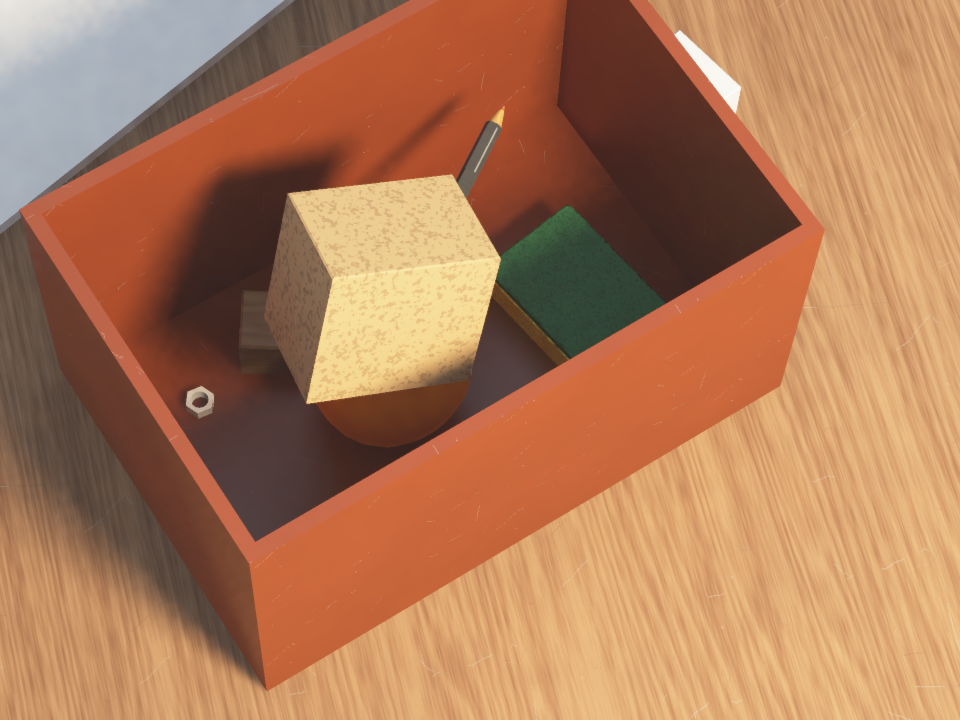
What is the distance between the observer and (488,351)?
145.8 centimetres

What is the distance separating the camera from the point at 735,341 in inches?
53.53

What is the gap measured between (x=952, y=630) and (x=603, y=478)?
18.4 centimetres

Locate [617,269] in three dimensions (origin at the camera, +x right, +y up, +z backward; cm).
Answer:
(6.9, 4.5, -144.9)

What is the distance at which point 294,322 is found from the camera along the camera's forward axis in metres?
1.314

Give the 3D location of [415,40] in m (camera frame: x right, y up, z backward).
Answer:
(-0.030, 0.150, -1.368)

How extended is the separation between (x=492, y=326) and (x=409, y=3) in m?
0.193

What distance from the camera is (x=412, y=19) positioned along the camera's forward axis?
4.426 feet

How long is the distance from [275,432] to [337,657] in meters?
0.120

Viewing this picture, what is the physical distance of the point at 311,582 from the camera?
50.93 inches

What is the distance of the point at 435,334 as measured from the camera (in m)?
1.315

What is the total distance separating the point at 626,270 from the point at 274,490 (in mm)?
206

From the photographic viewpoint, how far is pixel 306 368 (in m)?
1.308

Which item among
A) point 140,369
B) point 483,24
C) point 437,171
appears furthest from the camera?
point 437,171

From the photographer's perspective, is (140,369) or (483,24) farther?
(483,24)

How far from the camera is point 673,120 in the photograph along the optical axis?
4.528ft
